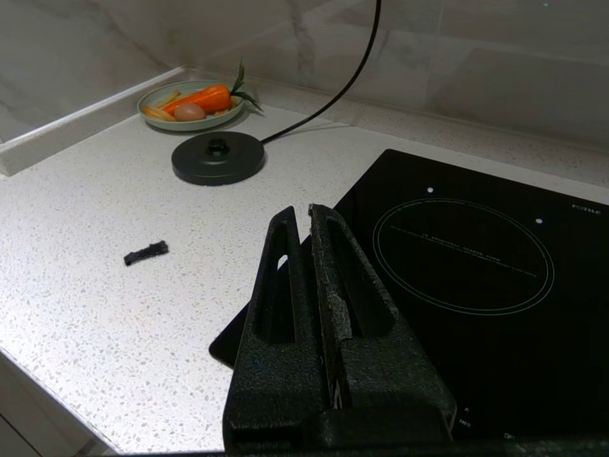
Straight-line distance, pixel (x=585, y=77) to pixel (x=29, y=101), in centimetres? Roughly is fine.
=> 77
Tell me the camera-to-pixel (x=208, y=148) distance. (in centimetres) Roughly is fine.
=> 61
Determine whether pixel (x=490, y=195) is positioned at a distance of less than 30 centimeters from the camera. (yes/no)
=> no
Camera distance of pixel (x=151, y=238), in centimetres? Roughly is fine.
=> 48
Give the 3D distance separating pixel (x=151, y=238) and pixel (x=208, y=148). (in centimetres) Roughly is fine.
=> 19
